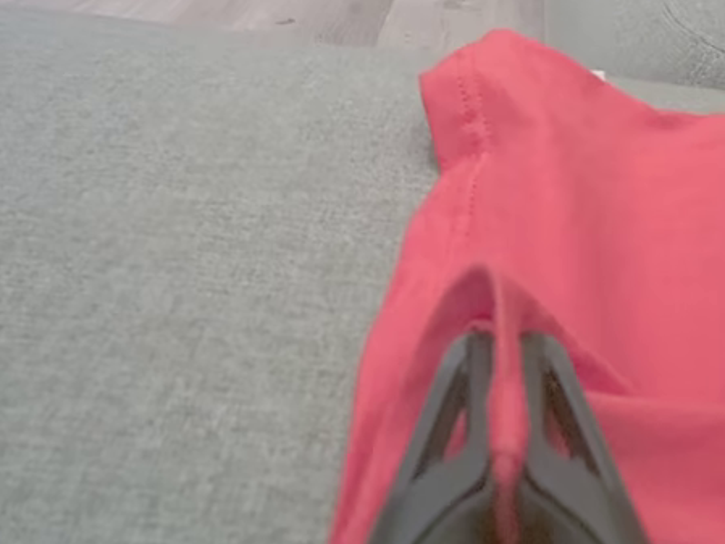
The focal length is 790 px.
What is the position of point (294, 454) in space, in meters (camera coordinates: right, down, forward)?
(-0.012, 0.033, 0.146)

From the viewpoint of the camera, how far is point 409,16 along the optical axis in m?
1.33

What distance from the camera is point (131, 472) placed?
0.474 ft

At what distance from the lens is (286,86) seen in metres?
0.28

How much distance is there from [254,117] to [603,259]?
0.13 m

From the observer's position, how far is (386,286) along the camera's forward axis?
0.18 metres

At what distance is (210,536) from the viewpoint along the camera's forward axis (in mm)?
134

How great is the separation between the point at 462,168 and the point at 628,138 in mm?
70

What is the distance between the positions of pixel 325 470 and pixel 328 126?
0.14 meters

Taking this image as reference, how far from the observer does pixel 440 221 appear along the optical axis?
187 mm

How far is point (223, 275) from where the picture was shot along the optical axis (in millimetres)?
187

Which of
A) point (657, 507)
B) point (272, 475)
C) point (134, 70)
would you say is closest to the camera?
point (657, 507)

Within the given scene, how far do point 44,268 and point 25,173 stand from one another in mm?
46

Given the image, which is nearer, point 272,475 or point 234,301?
point 272,475

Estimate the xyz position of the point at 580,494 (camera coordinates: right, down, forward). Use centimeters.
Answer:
(2.1, 2.2, 7.5)

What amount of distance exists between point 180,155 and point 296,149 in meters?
0.03

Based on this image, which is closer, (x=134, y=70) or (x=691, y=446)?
(x=691, y=446)

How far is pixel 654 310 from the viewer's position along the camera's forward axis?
0.17 m

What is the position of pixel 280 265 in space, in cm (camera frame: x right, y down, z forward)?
(-1.8, -0.1, 19.0)

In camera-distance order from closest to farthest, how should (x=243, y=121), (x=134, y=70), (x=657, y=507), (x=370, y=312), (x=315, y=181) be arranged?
1. (x=657, y=507)
2. (x=370, y=312)
3. (x=315, y=181)
4. (x=243, y=121)
5. (x=134, y=70)

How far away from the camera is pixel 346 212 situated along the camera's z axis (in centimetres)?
20.8

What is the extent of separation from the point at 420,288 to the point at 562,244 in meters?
0.04

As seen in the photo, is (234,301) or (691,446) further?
(234,301)
